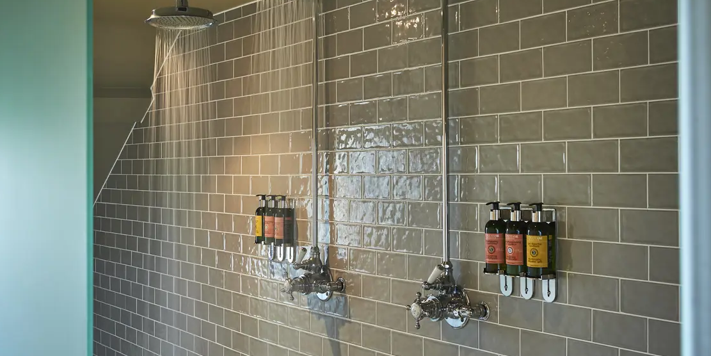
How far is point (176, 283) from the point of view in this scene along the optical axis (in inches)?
135

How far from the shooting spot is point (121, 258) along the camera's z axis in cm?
370

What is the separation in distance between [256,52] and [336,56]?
49 centimetres

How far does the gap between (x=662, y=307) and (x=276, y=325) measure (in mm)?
1710

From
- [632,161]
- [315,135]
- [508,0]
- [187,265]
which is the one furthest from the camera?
[187,265]

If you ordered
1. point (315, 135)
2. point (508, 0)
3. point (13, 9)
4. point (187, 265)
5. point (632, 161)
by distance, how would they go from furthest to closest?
point (187, 265) > point (315, 135) > point (508, 0) > point (632, 161) > point (13, 9)

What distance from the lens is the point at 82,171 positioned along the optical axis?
0.95 meters

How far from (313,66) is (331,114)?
0.21 meters

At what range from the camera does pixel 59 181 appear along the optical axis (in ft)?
3.36

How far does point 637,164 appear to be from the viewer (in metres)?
1.64

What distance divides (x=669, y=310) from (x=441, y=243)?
75 centimetres

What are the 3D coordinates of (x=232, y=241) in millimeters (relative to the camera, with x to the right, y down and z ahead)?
(-565, 292, 3086)

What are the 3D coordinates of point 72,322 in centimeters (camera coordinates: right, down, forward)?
(-41, 21, 96)

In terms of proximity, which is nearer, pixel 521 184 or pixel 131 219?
pixel 521 184

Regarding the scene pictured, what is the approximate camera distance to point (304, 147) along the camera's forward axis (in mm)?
2672

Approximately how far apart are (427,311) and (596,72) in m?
0.84

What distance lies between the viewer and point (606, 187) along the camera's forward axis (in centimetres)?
171

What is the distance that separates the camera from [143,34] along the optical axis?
301cm

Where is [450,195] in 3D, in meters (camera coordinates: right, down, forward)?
(0.30, 0.06, 2.13)

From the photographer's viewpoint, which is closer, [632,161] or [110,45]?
[632,161]

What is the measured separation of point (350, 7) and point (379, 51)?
25 centimetres

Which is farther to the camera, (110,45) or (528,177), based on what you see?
(110,45)

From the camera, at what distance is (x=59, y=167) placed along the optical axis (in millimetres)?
1021
